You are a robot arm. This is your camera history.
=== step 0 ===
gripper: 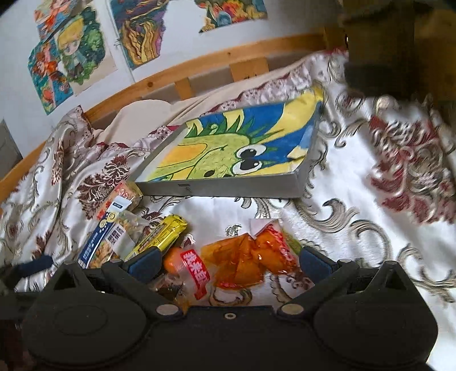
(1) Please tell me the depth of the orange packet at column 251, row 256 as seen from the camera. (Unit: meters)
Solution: 0.192
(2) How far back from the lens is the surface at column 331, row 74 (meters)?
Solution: 0.348
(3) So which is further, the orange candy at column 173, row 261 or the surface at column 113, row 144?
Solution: surface at column 113, row 144
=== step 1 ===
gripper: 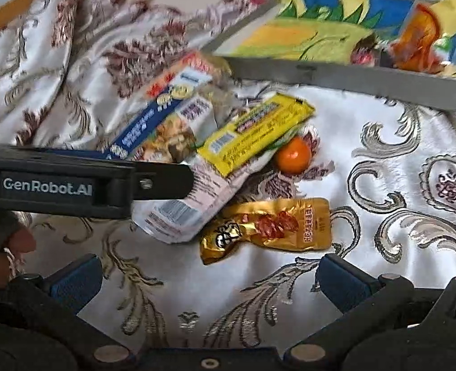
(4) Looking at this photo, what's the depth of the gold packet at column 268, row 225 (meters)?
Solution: 0.241
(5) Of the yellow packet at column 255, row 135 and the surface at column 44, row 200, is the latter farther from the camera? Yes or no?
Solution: no
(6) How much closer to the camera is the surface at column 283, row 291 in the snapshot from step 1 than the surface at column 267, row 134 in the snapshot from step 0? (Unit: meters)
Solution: 0.185
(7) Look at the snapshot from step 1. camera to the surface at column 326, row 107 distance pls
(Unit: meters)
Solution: 0.326
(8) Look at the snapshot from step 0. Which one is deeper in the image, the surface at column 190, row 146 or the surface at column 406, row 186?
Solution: surface at column 190, row 146
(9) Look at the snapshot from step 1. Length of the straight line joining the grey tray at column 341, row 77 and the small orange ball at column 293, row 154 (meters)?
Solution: 0.107
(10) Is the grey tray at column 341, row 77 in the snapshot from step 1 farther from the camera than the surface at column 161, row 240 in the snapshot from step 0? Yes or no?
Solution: yes
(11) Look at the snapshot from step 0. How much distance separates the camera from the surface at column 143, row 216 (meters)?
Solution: 0.322
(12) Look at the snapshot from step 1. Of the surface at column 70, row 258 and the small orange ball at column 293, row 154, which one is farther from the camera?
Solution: small orange ball at column 293, row 154
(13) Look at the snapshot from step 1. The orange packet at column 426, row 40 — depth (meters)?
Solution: 0.259
